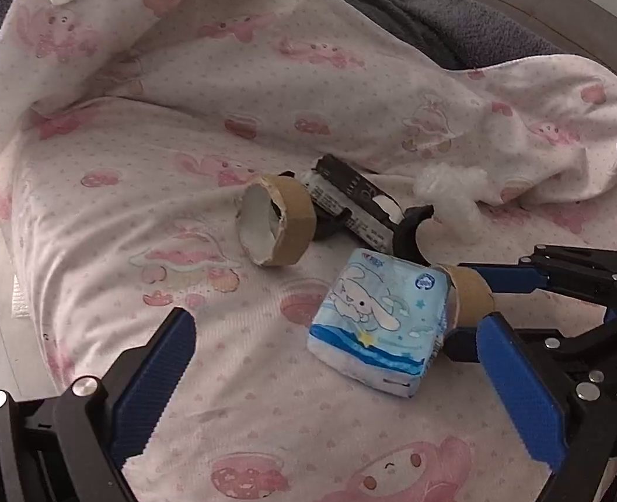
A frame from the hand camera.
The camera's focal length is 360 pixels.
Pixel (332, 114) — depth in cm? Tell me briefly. Depth: 28.1 cm.
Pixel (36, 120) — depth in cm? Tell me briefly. Depth: 22.4 cm.
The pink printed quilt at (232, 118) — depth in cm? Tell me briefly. Depth: 28.3 cm.
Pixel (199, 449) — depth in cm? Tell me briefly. Depth: 12.6 cm.
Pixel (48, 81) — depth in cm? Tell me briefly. Depth: 18.9 cm.
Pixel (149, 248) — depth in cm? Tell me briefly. Depth: 17.9 cm.
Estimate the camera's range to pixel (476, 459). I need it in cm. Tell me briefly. Estimated at 13.5 cm.
